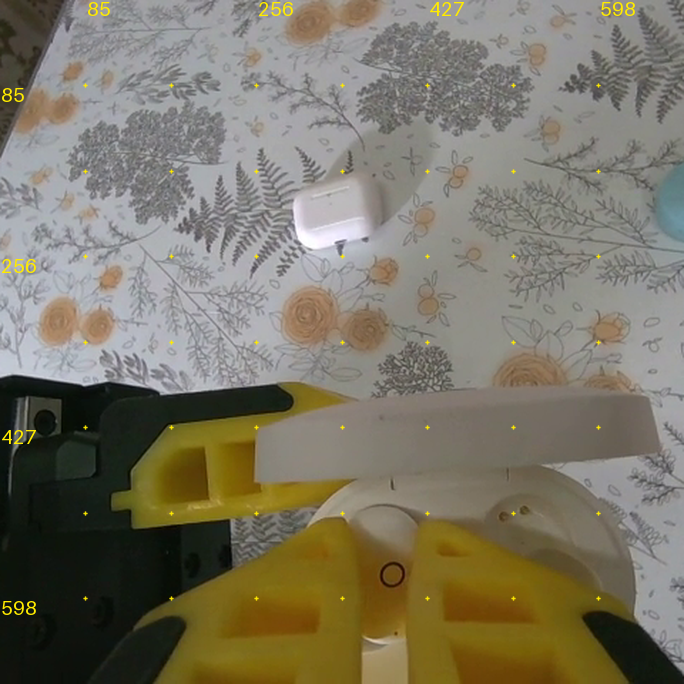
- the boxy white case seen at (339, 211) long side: 6.0 centimetres
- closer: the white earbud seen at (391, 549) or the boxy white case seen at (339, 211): the white earbud
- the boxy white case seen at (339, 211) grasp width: 4.0 centimetres
